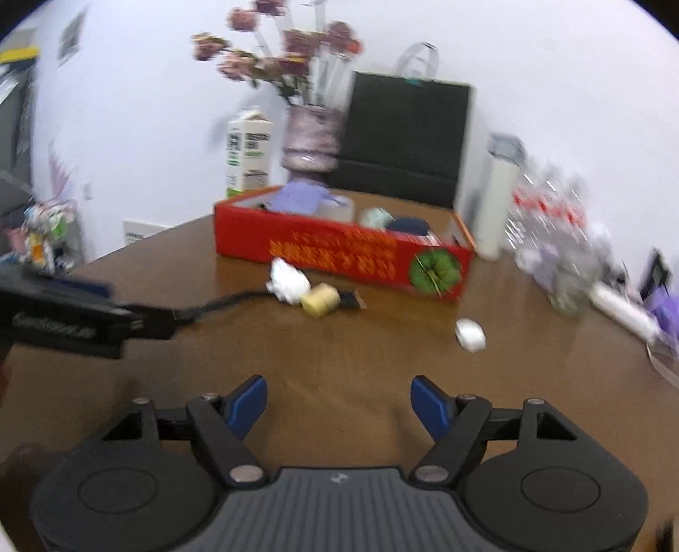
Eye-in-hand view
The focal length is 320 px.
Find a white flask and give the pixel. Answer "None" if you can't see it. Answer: x=499, y=199
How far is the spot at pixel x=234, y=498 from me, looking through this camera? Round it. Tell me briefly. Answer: About 5 cm.
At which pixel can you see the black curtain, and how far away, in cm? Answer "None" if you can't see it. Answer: None
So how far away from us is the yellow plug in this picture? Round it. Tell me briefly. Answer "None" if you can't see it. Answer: About 29 cm from the camera.
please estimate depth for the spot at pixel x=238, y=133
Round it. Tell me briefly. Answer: 54 cm from the camera.
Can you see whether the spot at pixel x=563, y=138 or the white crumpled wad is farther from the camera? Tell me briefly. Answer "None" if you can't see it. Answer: The spot at pixel x=563, y=138 is further away.
